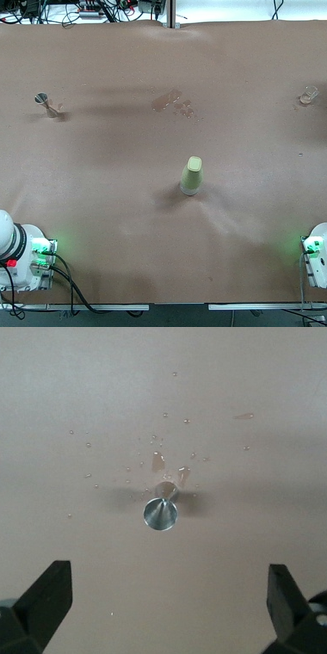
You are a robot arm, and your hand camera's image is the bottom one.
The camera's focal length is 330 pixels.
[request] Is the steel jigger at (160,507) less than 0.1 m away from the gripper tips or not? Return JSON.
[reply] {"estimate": false}
